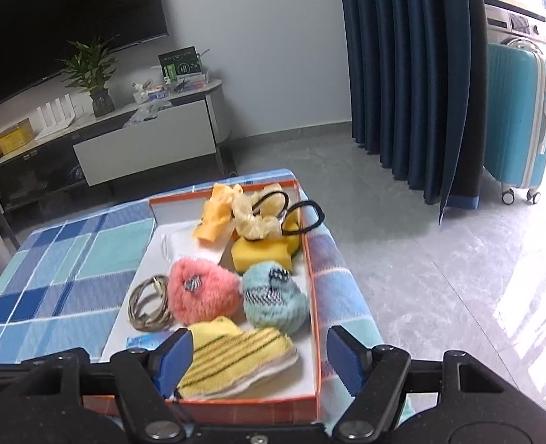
I'd like the distance from the camera to the folded yellow striped cloth located at (239,365). Answer in centimetres. Answer in a sentence.
Answer:
Along the camera's viewing axis, the folded yellow striped cloth located at (239,365) is 25.3 cm out.
What is the distance between the camera and the yellow bow located at (217,214), in centimetres? Answer in a sentence.
Answer:
From where the picture was taken, the yellow bow located at (217,214) is about 39.2 cm away.
What is the depth value of point (359,139), in centimetres? Tell me briefly.
Answer:
The distance between the lens and point (359,139) is 170.6 cm.
Tell me by how much point (27,208) is farther from the camera than point (129,298). Answer in centimetres. Answer in a sentence.
Answer:
Behind point (129,298), at a greater camera distance, sits point (27,208), by 121.3 cm.
How far is point (183,134) from where the picture was taken, in centimetres? Tell me briefly.
Answer:
Point (183,134) is at a depth of 131.1 cm.
Range to point (424,154), in centimetres? Tell me briefly.
Answer:
Point (424,154) sits 118.5 cm from the camera.
